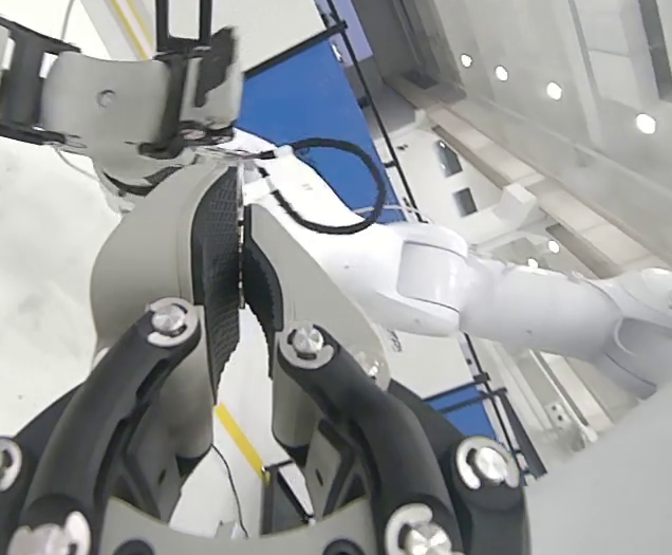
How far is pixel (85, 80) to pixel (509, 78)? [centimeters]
About 1129 cm apart.
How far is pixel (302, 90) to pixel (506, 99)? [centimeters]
About 858 cm apart.
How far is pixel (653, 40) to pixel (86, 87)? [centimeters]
About 1085 cm apart.
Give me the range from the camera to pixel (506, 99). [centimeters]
I'd estimate 1044 cm.
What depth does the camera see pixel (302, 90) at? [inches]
The depth is 120 in.
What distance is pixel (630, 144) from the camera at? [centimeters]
Depth: 952 cm.
